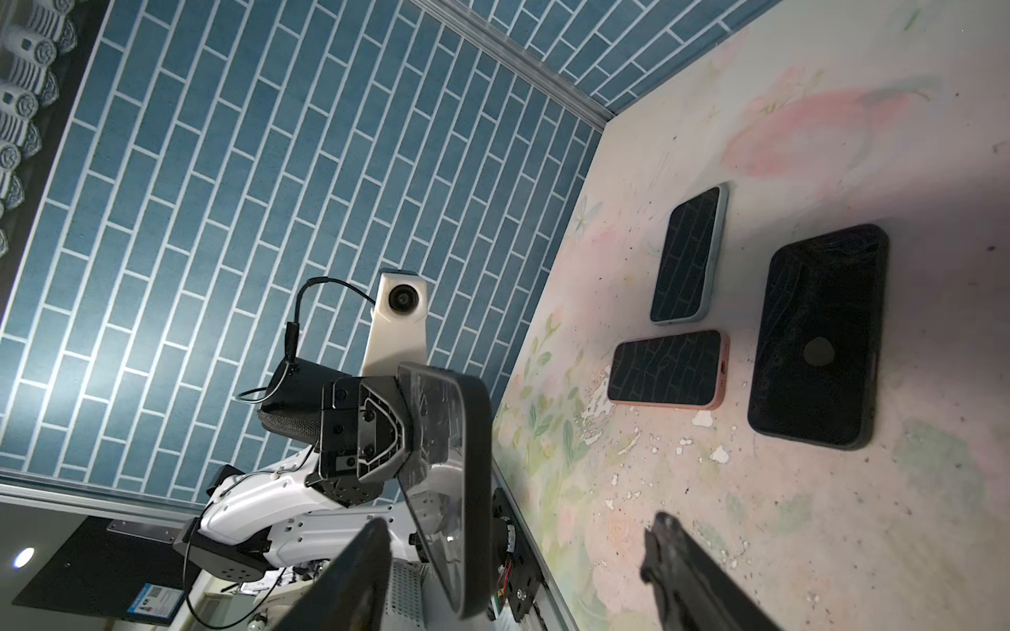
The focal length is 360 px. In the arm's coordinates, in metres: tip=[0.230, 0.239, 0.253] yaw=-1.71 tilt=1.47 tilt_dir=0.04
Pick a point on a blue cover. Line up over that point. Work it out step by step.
Blue cover: at (689, 256)
Where the gripper would land: below the picture
Offset right in the picture: about 0.022 m
Offset up in the picture: about 0.317 m
Picture right, in the arm's axes = (cos(yaw), sin(yaw)) = (cos(-1.71), sin(-1.71)) = (-0.139, -0.990)
Picture up, in the arm's axes = (-sin(yaw), cos(yaw)) = (0.990, -0.139)
Move = offset right * picture right + offset up * picture up = 0.022 * (-0.139, -0.990) + 0.317 * (0.990, -0.139) = (0.311, -0.066) m
New position = tip + move = (0.230, 0.239) + (0.311, -0.066) = (0.541, 0.173) m
Length of the move = sqrt(0.311^2 + (-0.066)^2) = 0.318 m
Lined up to begin with (within 0.02 m)? 0.318 >= 0.02, so no
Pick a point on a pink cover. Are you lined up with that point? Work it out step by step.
Pink cover: at (669, 369)
Where the gripper would land: below the picture
Offset right in the picture: about -0.058 m
Offset up in the picture: about 0.223 m
Picture right, in the arm's axes = (cos(yaw), sin(yaw)) = (cos(-1.71), sin(-1.71)) = (-0.139, -0.990)
Picture up, in the arm's axes = (-sin(yaw), cos(yaw)) = (0.990, -0.139)
Move = offset right * picture right + offset up * picture up = -0.058 * (-0.139, -0.990) + 0.223 * (0.990, -0.139) = (0.229, 0.026) m
New position = tip + move = (0.230, 0.239) + (0.229, 0.026) = (0.459, 0.265) m
Length of the move = sqrt(0.229^2 + 0.026^2) = 0.230 m
Lined up (within 0.02 m)? 0.230 >= 0.02, so no
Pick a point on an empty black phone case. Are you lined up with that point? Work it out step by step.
Empty black phone case: at (819, 338)
Where the gripper would land: below the picture
Offset right in the picture: about 0.055 m
Offset up in the picture: about 0.156 m
Picture right, in the arm's axes = (cos(yaw), sin(yaw)) = (cos(-1.71), sin(-1.71)) = (-0.139, -0.990)
Picture up, in the arm's axes = (-sin(yaw), cos(yaw)) = (0.990, -0.139)
Move = offset right * picture right + offset up * picture up = 0.055 * (-0.139, -0.990) + 0.156 * (0.990, -0.139) = (0.147, -0.076) m
New position = tip + move = (0.230, 0.239) + (0.147, -0.076) = (0.377, 0.163) m
Length of the move = sqrt(0.147^2 + (-0.076)^2) = 0.165 m
Lined up (within 0.02 m)? 0.165 >= 0.02, so no
